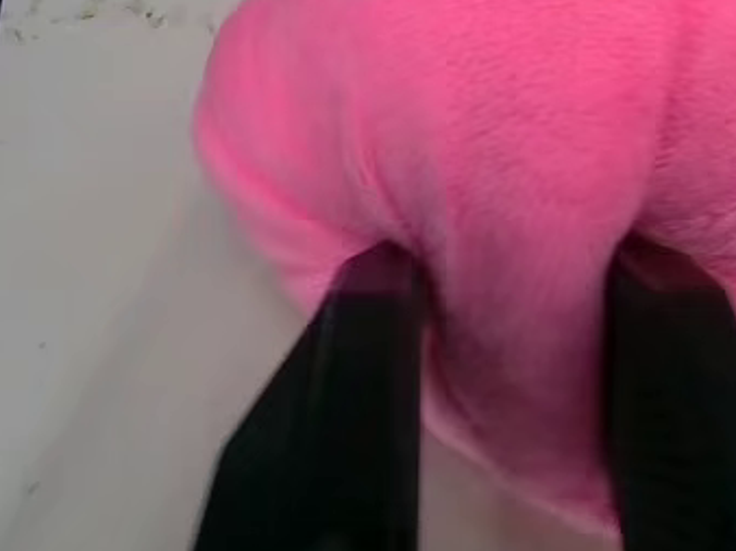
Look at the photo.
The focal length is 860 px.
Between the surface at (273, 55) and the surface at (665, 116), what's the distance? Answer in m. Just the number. 0.041
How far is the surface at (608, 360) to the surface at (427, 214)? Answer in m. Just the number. 0.024
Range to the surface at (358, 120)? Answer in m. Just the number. 0.081
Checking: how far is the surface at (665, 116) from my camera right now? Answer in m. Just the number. 0.077
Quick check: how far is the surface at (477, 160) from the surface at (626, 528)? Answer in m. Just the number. 0.036
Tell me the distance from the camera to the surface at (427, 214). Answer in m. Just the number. 0.082
